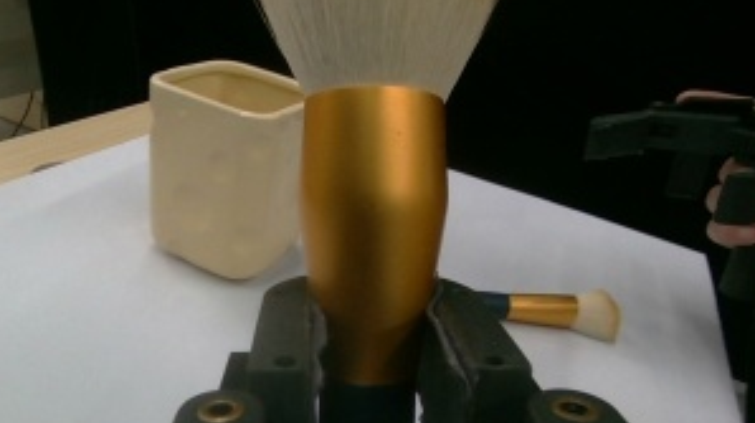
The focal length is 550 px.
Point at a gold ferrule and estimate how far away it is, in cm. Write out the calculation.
Position in the image: (376, 170)
Opposite edges: (373, 87), (373, 383)
Span in pixels = 383 - 87 = 296 px
Physical span ≈ 4.3 cm
Distance = focal length × physical span / span in pixels = 550 × 4.3 / 296 = 8.0 cm
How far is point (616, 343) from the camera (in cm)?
36.2
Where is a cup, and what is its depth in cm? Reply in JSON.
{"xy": [226, 130], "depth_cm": 28.3}
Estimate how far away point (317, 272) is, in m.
0.082
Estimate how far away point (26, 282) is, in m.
0.308
